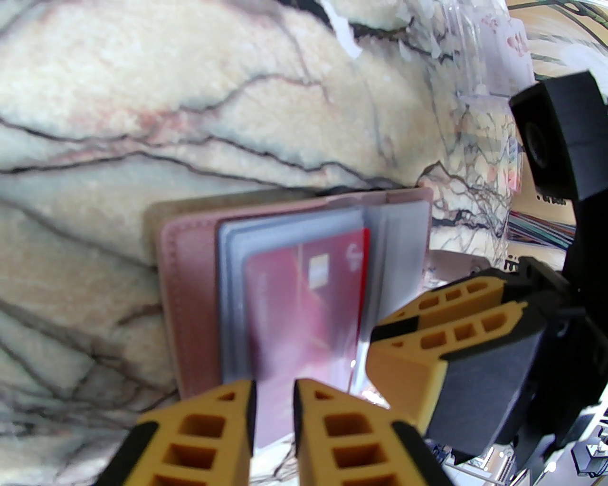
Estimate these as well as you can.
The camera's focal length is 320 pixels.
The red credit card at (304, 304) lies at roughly 0.101 m from the camera.
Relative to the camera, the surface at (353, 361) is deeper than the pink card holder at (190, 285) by 0.049 m.
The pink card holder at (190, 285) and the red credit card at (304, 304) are 0.039 m apart.
